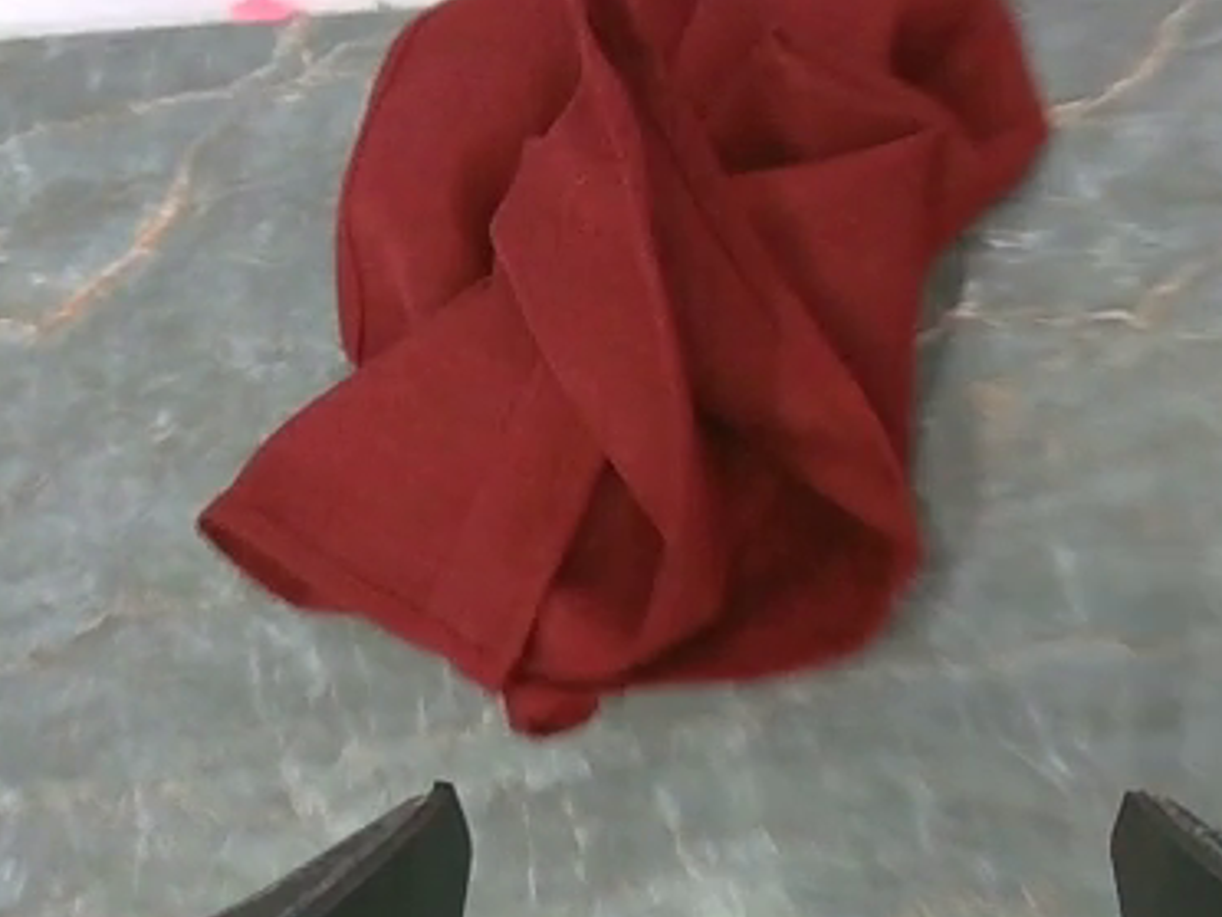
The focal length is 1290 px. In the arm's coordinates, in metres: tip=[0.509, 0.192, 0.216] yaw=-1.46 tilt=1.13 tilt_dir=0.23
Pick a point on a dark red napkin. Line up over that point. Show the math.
Dark red napkin: at (661, 175)
Where the gripper would land: (984, 905)
Offset right in the image ≈ -0.061 m
Offset up in the image ≈ 0.170 m
Image right, in the arm's axes = (cos(yaw), sin(yaw)) = (cos(-1.46), sin(-1.46)) = (0.111, -0.994)
Image up, in the arm's axes = (-sin(yaw), cos(yaw)) = (0.994, 0.111)
Move = offset right * image right + offset up * image up = -0.061 * (0.111, -0.994) + 0.170 * (0.994, 0.111) = (0.162, 0.080) m
New position = tip + move = (0.509, 0.192) + (0.162, 0.080) = (0.671, 0.272) m
Distance to move = sqrt(0.162^2 + 0.080^2) = 0.181 m
Lined up before moving (within 0.02 m)? 0.181 >= 0.02, so no
